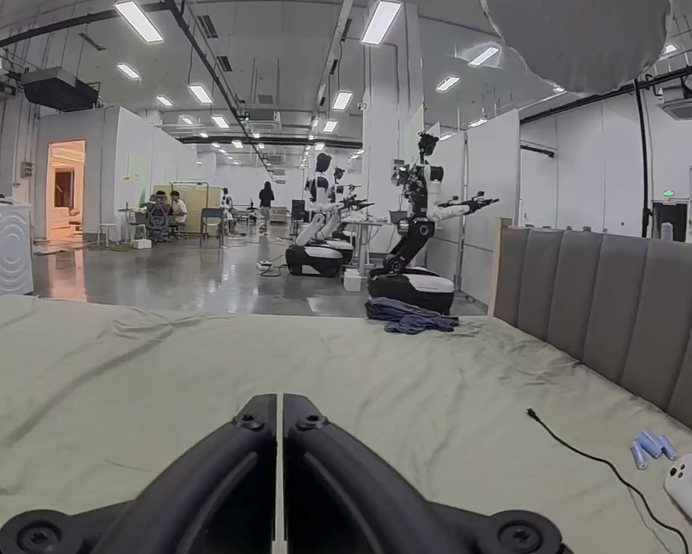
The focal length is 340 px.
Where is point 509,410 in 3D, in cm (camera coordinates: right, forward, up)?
(33.0, 60.7, -26.0)

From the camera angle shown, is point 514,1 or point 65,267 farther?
point 65,267

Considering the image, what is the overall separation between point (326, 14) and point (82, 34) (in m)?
5.21

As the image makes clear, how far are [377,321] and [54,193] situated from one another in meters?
7.83

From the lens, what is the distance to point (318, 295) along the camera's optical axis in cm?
348.6

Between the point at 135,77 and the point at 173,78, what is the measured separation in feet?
3.02

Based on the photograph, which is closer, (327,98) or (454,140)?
(454,140)

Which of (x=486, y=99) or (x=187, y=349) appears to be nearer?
(x=187, y=349)

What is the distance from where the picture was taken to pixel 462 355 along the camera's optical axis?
890 mm

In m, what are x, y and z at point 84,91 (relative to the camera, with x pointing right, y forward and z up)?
(-5.170, 4.833, 3.805)

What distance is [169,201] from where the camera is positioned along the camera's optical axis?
6.24m

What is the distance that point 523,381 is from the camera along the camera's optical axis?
72.8 cm

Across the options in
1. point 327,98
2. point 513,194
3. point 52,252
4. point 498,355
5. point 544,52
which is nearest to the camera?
point 498,355

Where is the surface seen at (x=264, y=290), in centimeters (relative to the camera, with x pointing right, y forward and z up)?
(-86.0, 354.3, -15.0)

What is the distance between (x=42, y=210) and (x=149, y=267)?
4038 millimetres

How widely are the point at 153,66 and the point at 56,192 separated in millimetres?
3636

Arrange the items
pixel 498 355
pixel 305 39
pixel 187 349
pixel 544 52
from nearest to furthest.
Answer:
pixel 187 349, pixel 498 355, pixel 544 52, pixel 305 39

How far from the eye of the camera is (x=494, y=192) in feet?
9.74

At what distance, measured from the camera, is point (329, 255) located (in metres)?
4.26

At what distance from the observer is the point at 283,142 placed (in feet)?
24.00

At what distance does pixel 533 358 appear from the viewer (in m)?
0.86

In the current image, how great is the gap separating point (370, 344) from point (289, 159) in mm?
7126

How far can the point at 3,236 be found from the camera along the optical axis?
1.76 metres
